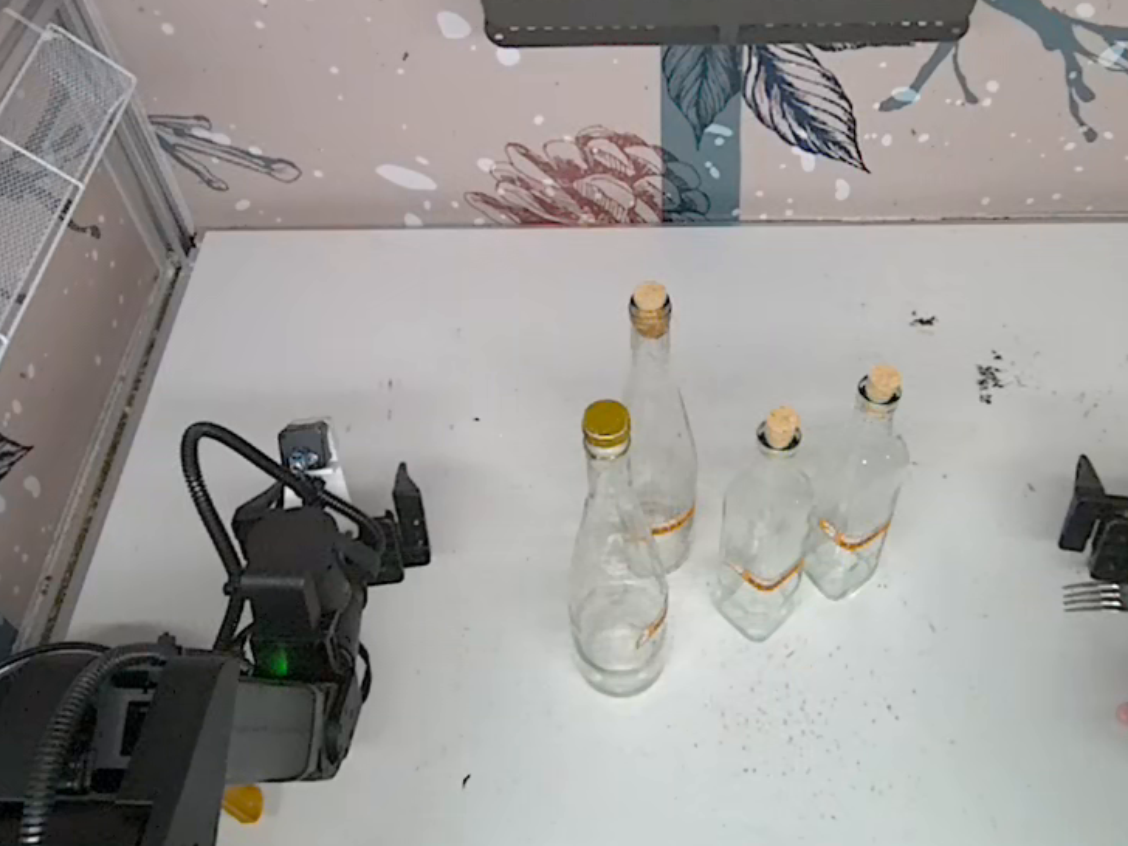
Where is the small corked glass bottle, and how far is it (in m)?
(760, 577), 0.850 m
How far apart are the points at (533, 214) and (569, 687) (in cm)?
55.1
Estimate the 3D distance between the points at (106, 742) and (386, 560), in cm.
34.3
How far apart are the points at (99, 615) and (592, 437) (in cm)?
55.5
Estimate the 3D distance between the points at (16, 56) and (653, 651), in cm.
69.2
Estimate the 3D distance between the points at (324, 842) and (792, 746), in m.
0.360
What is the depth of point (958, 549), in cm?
98.2
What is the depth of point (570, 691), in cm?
90.4
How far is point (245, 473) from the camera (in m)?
0.765
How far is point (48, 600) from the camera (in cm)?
101.2
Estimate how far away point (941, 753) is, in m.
0.875
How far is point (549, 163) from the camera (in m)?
1.216
